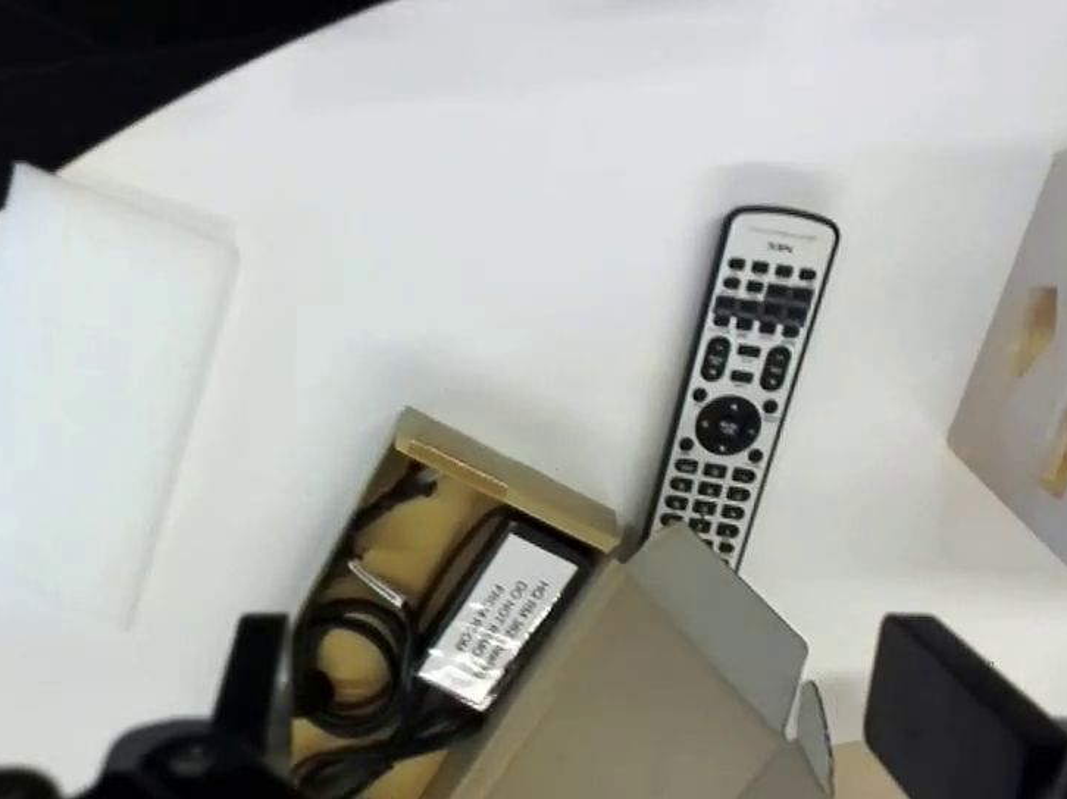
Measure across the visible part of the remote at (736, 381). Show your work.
Actual span ≈ 4.9 cm
Edge pixels: (688, 368), (791, 396)
Span in pixels = sqrt((791 - 688)^2 + (396 - 368)^2) = 107 px
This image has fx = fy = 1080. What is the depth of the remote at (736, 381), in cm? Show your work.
Depth = focal length * actual span / span in pixels = 1080 * 4.9 / 107 = 49.5 cm
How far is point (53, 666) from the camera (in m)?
0.638
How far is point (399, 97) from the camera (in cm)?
48.9
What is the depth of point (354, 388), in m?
0.543
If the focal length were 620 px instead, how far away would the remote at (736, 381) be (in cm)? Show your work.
Depth = focal length * actual span / span in pixels = 620 * 4.9 / 107 = 28.4 cm
